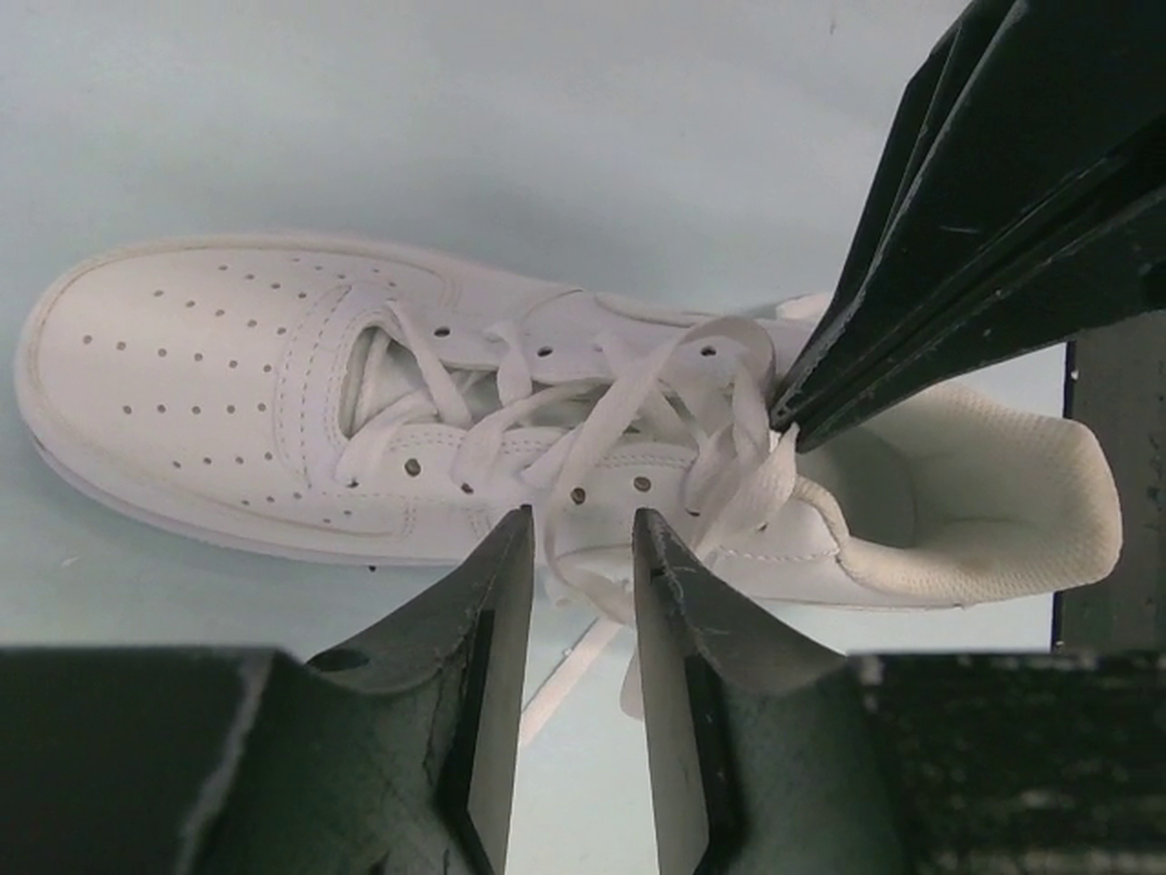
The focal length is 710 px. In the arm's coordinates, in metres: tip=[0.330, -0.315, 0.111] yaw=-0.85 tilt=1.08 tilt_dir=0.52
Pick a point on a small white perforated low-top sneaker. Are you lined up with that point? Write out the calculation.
Small white perforated low-top sneaker: pixel (325, 400)
Going straight down, the gripper lands at: (556, 530)
Gap right in the picture ≈ -0.052 m
Gap up in the picture ≈ 0.030 m
Picture right, in the arm's axes = (cos(yaw), sin(yaw)) = (cos(-0.85), sin(-0.85)) = (0.660, -0.751)
Picture up, in the arm's axes = (-sin(yaw), cos(yaw)) = (0.751, 0.660)
Move = gap right × picture right + gap up × picture up = -0.052 × (0.660, -0.751) + 0.030 × (0.751, 0.660) = (-0.012, 0.059) m
Target = tip + move = (0.330, -0.315) + (-0.012, 0.059) = (0.318, -0.256) m
Distance to move = √((-0.012)² + 0.059²) = 0.060 m
Lined up (within 0.02 m)? 0.060 ≥ 0.02, so no
